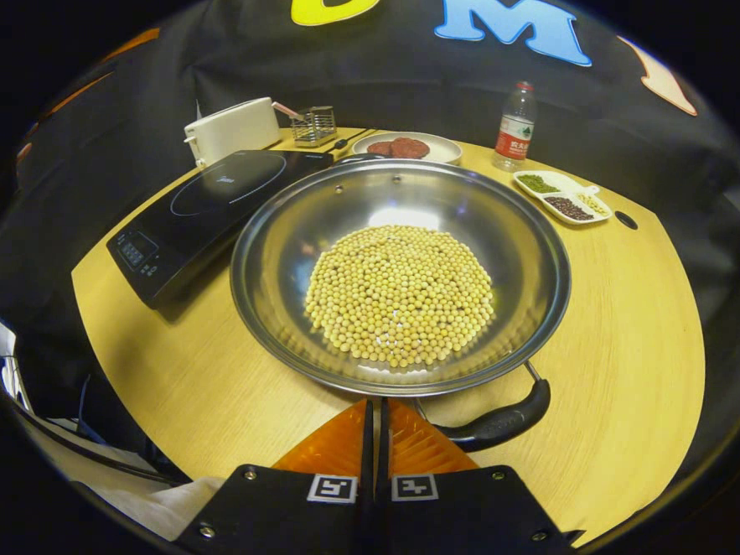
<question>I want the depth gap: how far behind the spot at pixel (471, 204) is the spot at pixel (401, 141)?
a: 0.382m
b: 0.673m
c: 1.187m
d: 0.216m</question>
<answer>d: 0.216m</answer>
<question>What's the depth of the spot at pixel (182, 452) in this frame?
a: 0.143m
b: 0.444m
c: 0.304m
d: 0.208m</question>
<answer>a: 0.143m</answer>
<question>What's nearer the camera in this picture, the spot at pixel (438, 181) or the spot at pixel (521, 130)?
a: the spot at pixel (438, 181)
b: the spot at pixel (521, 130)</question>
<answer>a: the spot at pixel (438, 181)</answer>
